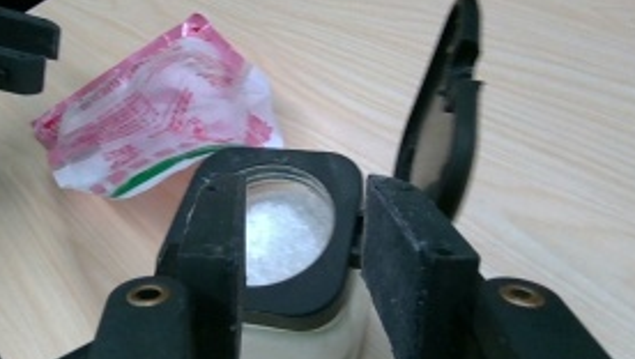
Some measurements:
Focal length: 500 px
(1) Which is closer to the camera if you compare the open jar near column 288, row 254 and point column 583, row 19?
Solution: The open jar near column 288, row 254.
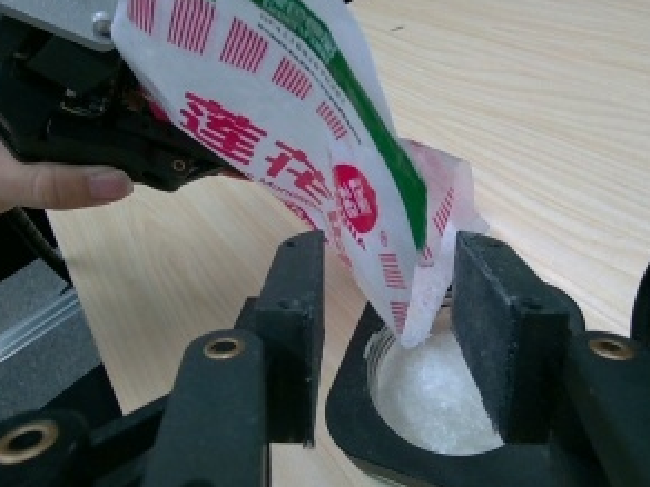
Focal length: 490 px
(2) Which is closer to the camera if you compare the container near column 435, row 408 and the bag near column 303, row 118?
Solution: The bag.
